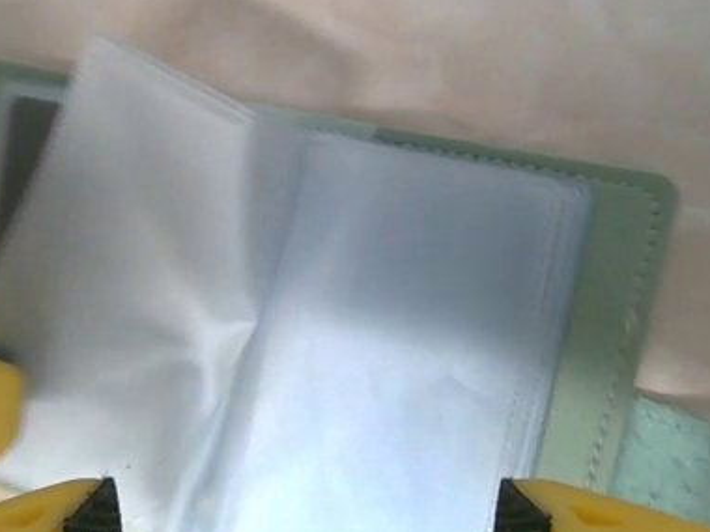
The spot at x=307, y=335 is at a depth of sixteen centimetres.
The distance separating the spot at x=507, y=389 and the spot at x=307, y=335 is roughly four centimetres.
The depth of the spot at x=453, y=409 is fifteen centimetres.
Judging by eye, the spot at x=647, y=107 is fourteen centimetres from the camera.
The spot at x=290, y=357 has a depth from the camera of sixteen centimetres.
